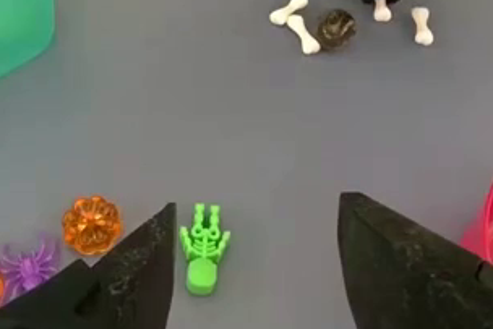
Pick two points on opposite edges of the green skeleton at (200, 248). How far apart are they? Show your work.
Actual size ≈ 1.6 cm
Endpoints: (184, 248), (226, 248)
Size in the image = 226 - 184 = 42 px
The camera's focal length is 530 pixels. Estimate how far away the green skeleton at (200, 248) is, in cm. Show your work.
Depth = focal length * actual size / size in the image = 530 * 1.6 / 42 = 20.2 cm
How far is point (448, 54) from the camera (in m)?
0.281
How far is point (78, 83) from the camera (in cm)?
25.3
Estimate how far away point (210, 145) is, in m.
0.239
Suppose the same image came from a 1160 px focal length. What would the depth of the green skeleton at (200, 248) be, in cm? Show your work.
Depth = focal length * actual size / size in the image = 1160 * 1.6 / 42 = 44.2 cm
